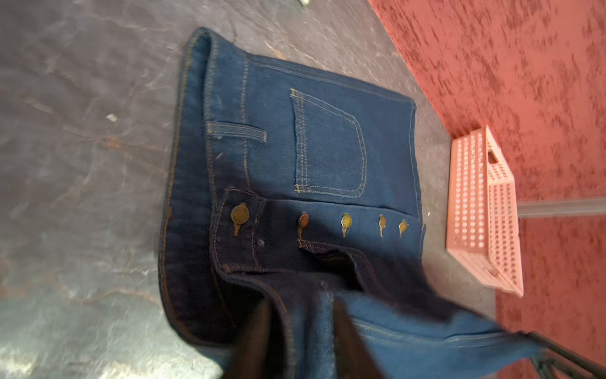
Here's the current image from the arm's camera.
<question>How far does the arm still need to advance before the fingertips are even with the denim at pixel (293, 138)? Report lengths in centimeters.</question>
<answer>20.0</answer>
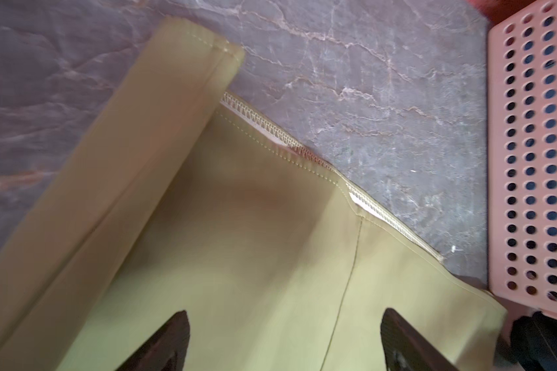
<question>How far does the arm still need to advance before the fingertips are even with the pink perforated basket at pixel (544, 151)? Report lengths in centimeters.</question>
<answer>15.8</answer>
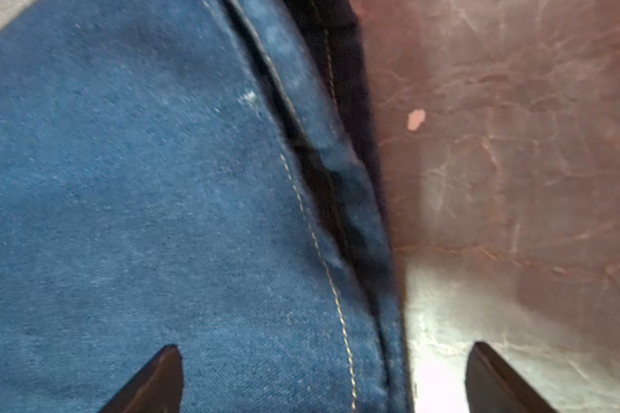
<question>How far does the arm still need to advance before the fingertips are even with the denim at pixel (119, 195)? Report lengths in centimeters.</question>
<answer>5.6</answer>
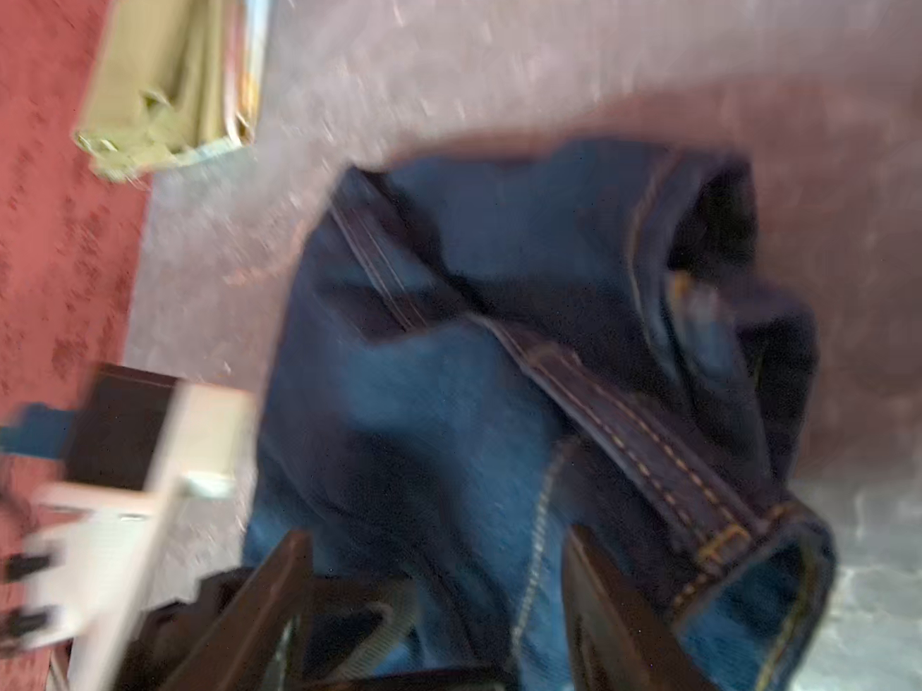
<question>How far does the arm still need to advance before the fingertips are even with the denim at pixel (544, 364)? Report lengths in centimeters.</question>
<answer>4.7</answer>
